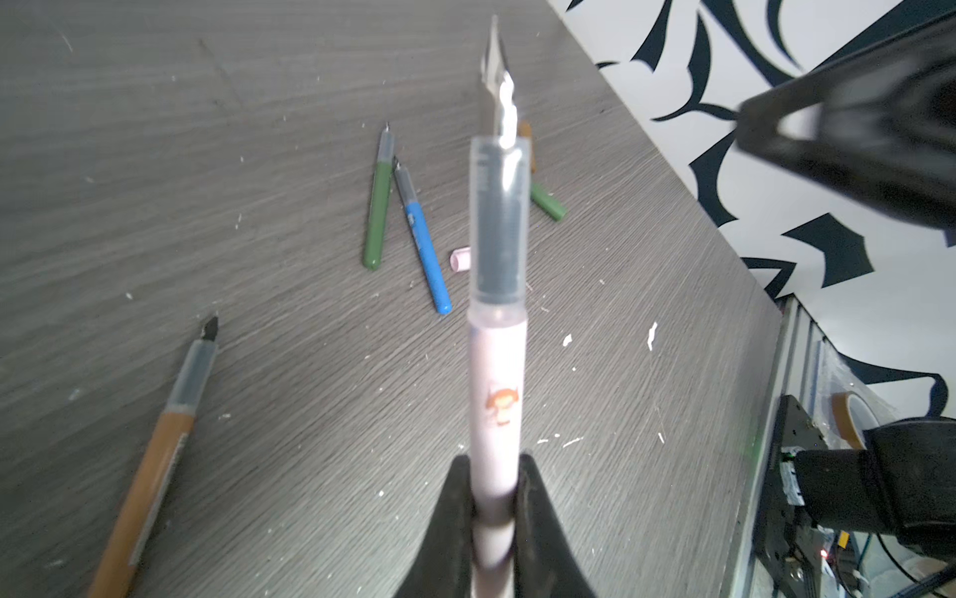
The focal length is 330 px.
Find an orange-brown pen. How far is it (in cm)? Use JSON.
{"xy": [174, 426], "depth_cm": 14.0}
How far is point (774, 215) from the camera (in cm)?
51.6
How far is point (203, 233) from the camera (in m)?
0.182
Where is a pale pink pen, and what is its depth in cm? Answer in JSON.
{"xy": [493, 555], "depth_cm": 7.6}
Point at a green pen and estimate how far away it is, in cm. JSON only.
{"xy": [386, 142], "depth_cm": 25.8}
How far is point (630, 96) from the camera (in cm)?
57.3
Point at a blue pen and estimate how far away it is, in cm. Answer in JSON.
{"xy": [403, 179], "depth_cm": 25.4}
